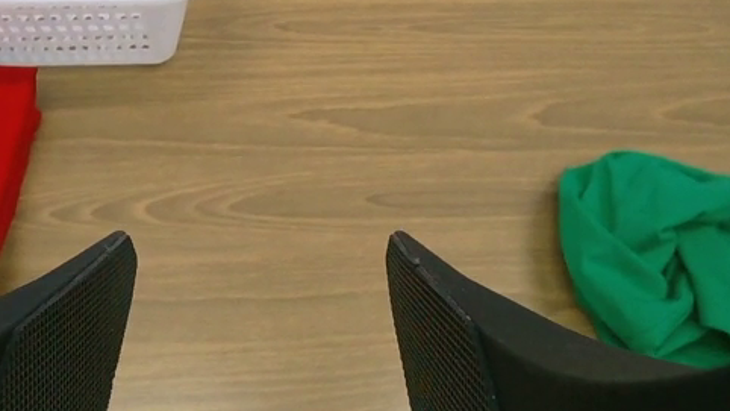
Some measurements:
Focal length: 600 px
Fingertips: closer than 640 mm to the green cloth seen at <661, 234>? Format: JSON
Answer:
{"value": true}
